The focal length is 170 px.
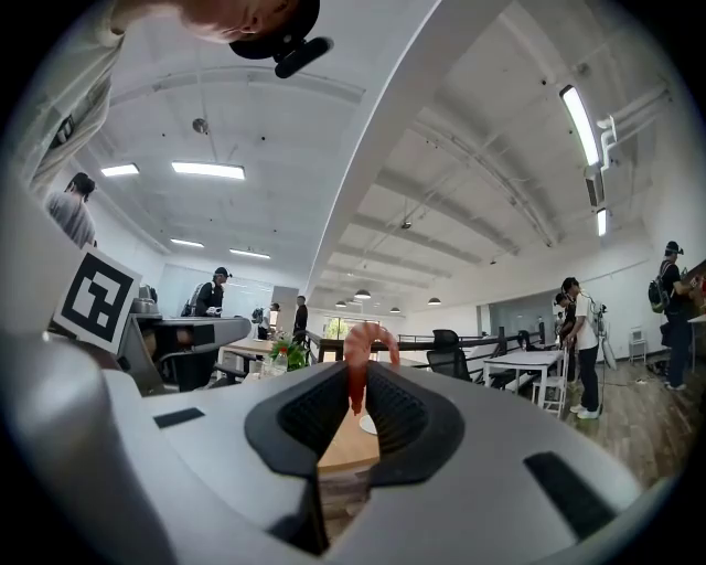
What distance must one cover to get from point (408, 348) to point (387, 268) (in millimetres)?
5197

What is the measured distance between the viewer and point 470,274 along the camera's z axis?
5850 millimetres

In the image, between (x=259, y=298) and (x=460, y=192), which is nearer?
(x=460, y=192)

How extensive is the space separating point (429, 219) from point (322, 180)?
2643mm

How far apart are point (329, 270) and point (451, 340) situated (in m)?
5.59

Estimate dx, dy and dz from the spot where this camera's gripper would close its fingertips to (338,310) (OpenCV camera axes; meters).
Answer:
(-0.868, 1.277, 7.198)

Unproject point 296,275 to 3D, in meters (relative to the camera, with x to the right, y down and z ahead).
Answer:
(-2.221, -0.197, 5.798)

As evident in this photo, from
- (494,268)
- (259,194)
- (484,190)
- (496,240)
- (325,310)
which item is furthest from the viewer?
(325,310)

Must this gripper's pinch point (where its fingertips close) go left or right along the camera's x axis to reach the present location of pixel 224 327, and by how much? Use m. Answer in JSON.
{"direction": "left", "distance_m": 0.130}

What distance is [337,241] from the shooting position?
205.2cm

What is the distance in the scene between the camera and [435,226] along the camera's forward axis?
407.8 cm

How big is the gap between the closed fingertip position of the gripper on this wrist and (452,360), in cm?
193.3

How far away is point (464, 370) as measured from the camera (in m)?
1.44

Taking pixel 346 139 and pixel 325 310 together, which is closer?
pixel 346 139

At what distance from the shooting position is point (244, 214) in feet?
12.72

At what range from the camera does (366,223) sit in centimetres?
410.0

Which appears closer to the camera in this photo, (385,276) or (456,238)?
(456,238)

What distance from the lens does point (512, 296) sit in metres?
4.35

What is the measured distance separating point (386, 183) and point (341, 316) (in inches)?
224.24

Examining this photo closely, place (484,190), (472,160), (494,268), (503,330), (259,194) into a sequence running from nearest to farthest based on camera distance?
(472,160) → (484,190) → (259,194) → (503,330) → (494,268)

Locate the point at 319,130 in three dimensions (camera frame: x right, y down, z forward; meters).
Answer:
(-0.566, -2.210, 1.934)

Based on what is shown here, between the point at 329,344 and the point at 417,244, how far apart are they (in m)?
4.45

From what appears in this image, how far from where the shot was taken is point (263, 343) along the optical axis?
2.11m

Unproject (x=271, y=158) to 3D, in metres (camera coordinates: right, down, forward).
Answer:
(-1.523, -2.173, 2.375)

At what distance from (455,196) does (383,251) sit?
9.625ft

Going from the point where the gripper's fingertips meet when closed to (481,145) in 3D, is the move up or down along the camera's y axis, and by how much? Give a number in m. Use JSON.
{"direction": "up", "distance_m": 1.870}

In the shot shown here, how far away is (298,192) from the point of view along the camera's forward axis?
10.474 ft
